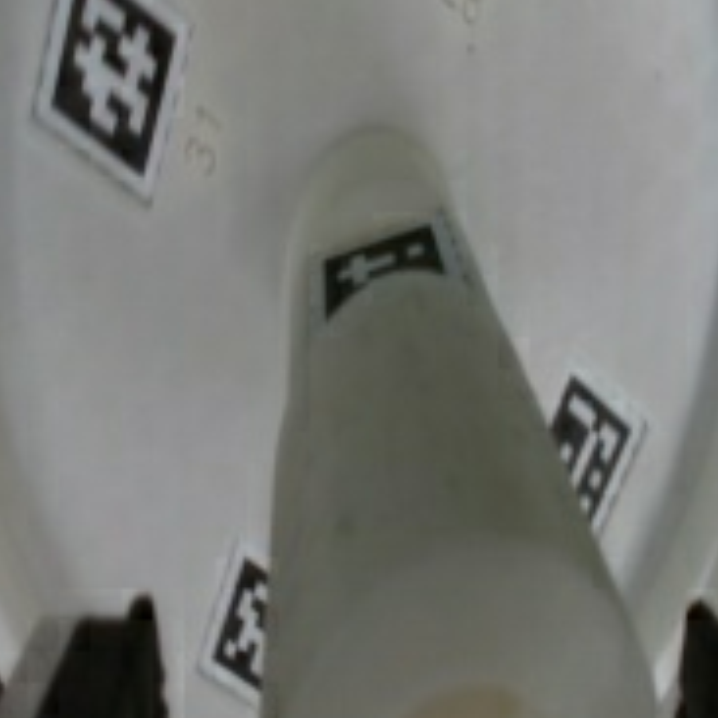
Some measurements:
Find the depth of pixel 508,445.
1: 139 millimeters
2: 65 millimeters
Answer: 2
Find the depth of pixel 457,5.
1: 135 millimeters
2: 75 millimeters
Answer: 1
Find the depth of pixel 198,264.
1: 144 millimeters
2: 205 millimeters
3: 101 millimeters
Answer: 1
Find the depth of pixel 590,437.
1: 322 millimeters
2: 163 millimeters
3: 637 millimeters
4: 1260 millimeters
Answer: 2
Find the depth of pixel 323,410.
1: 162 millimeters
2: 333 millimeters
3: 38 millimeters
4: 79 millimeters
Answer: 4
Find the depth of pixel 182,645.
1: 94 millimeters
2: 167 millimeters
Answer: 2
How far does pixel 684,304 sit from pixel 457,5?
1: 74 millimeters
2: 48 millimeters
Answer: 1
